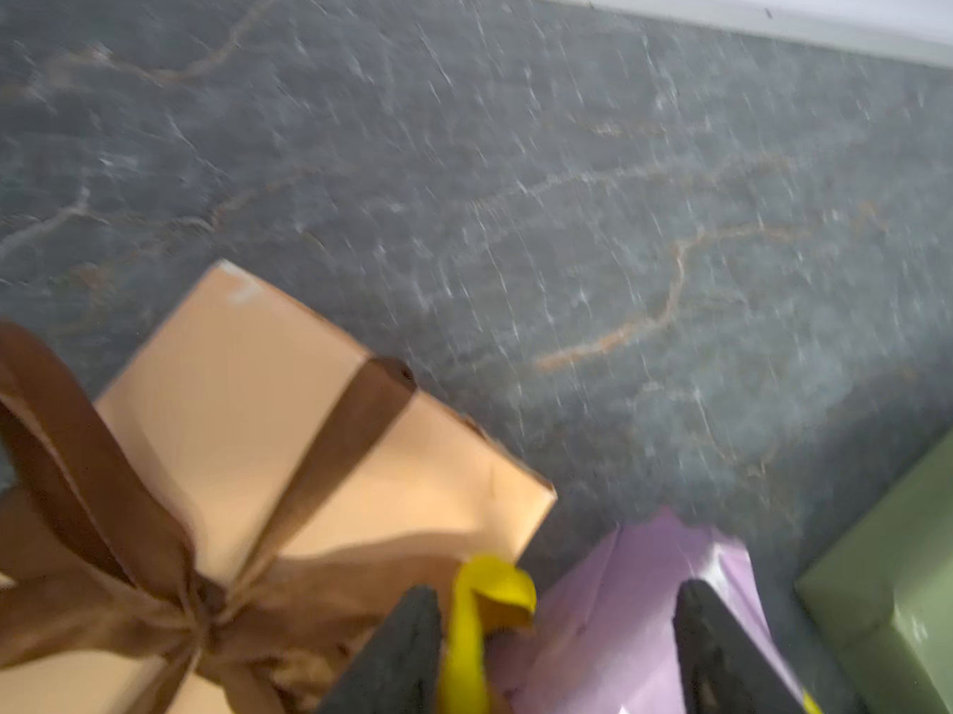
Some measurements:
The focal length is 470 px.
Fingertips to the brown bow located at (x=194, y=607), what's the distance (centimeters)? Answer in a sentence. From the end effector fingertips to the brown bow located at (x=194, y=607) it is 10.0 cm.
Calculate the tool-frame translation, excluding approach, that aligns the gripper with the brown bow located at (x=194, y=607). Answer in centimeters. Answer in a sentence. To center the brown bow located at (x=194, y=607) on the tool axis, the gripper moves 9.4 cm left and 2.8 cm down.
